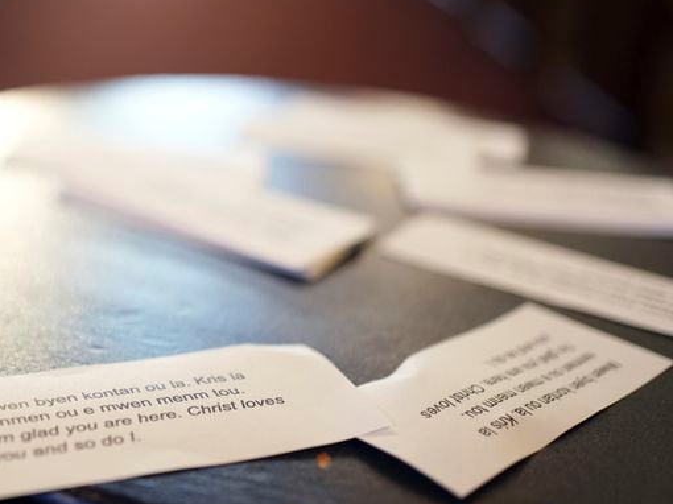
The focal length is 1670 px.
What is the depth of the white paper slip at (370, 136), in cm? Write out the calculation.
Opposite edges: (250, 123), (528, 146)
Physical span ≈ 9.4 cm
Span in the image = √((528 − 250)² + (146 − 123)²) = 279 px
Depth = focal length × physical span / span in the image = 1670 × 9.4 / 279 = 56.3 cm
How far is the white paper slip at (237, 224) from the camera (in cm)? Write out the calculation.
Opposite edges: (66, 176), (351, 253)
Physical span ≈ 8.1 cm
Span in the image = √((351 − 66)² + (253 − 176)²) = 295 px
Depth = focal length × physical span / span in the image = 1670 × 8.1 / 295 = 45.9 cm
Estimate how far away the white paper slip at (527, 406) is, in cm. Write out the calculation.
Opposite edges: (360, 439), (672, 361)
Physical span ≈ 6.9 cm
Span in the image = √((672 − 360)² + (439 − 361)²) = 322 px
Depth = focal length × physical span / span in the image = 1670 × 6.9 / 322 = 35.8 cm
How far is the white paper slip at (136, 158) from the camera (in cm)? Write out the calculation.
Opposite edges: (15, 150), (264, 164)
Physical span ≈ 7.5 cm
Span in the image = √((264 − 15)² + (164 − 150)²) = 249 px
Depth = focal length × physical span / span in the image = 1670 × 7.5 / 249 = 50.3 cm
